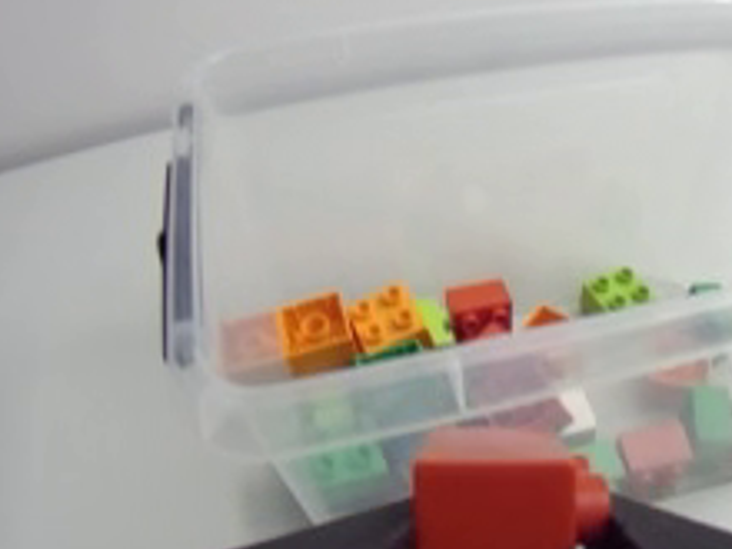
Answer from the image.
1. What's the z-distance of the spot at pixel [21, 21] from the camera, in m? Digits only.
0.510
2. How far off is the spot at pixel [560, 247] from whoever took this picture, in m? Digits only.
0.391
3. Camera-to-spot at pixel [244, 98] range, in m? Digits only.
0.307
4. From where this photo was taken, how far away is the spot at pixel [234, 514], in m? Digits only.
0.348
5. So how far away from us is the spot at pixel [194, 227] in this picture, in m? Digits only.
0.235
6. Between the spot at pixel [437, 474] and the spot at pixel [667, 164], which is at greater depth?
spot at pixel [667, 164]
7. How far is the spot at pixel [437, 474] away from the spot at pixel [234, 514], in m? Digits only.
0.283
